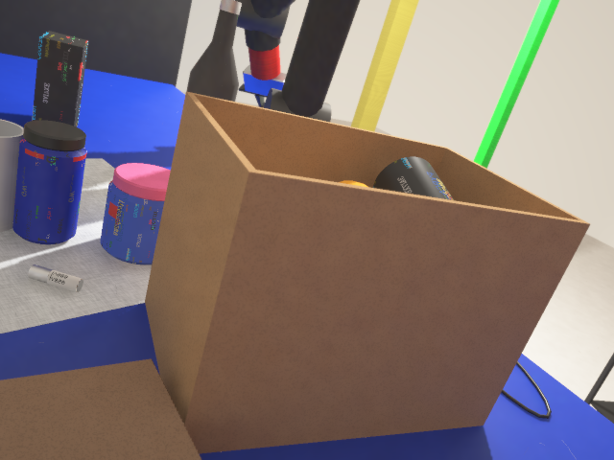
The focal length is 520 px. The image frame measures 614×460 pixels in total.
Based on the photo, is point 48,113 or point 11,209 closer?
point 11,209

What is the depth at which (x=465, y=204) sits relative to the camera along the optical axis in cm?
37.0

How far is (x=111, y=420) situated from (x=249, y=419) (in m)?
0.099

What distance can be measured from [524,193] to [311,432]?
288 millimetres

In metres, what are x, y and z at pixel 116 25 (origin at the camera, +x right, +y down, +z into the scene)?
(-0.550, -0.591, 1.501)

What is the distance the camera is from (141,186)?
1.843ft

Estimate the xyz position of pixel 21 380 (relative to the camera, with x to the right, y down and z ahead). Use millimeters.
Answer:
(-189, 100, 345)

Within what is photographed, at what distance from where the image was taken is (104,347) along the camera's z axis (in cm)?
45.7

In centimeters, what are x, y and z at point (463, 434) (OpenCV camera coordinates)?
(14.7, 19.2, 48.9)

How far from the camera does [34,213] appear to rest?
559 millimetres

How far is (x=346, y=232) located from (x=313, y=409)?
15.5 centimetres

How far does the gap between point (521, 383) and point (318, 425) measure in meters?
0.301

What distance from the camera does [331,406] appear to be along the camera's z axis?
0.413 metres

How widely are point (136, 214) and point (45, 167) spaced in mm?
102

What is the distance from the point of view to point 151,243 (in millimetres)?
588

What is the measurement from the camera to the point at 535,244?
16.42 inches

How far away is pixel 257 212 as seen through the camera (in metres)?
0.309

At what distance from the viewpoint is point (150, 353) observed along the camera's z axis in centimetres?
46.8

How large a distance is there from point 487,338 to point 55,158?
45.8 centimetres
